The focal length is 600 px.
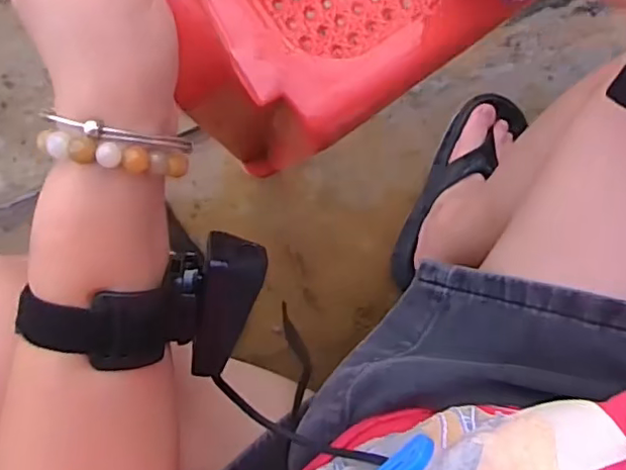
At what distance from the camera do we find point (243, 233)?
2.449ft

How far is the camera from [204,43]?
262mm

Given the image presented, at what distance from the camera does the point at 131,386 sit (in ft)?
0.900

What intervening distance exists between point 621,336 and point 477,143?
1.247 feet

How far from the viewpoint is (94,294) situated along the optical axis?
0.248m

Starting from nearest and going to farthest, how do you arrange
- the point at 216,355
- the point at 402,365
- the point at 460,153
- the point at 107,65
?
the point at 107,65, the point at 216,355, the point at 402,365, the point at 460,153

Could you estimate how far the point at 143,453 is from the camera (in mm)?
282

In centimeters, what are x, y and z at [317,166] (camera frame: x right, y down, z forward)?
(0.6, -8.4, 75.2)

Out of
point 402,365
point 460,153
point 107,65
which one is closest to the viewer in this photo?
point 107,65

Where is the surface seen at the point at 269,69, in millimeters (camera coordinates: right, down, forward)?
(-29, -112, 414)

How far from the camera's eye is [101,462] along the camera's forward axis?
270mm

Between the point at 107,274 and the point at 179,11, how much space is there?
109 millimetres

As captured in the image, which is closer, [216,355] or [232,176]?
[216,355]

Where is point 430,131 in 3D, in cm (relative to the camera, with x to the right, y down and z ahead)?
(14.7, -12.7, 75.4)

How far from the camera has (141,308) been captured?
10.34 inches

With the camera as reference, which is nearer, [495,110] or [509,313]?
[509,313]

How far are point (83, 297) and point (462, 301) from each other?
30.4 cm

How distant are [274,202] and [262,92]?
34.2 cm

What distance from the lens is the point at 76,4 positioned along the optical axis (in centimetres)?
21.4

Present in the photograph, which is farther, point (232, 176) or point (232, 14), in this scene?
point (232, 176)

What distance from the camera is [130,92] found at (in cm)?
22.9

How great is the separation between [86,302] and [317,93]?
23.8cm

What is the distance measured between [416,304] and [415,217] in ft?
0.888
